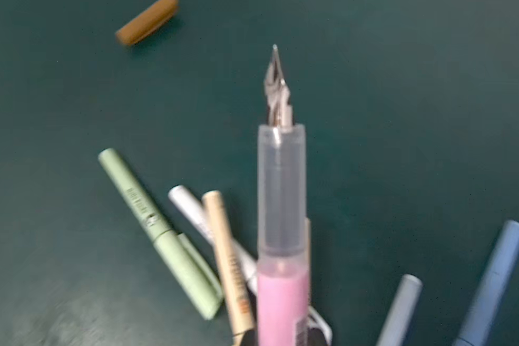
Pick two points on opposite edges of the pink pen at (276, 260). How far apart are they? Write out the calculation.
Real size ≈ 1.0 cm
Edge pixels: (259, 260), (306, 260)
Size in pixels = 306 − 259 = 47 px
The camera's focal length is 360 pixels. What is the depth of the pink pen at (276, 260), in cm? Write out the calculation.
Depth = focal length × real size / size in pixels = 360 × 1.0 / 47 = 7.7 cm
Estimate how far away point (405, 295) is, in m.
0.212
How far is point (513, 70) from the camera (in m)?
0.288
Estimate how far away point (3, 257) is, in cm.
23.7
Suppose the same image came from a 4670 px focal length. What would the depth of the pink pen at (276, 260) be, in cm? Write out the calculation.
Depth = focal length × real size / size in pixels = 4670 × 1.0 / 47 = 99.4 cm
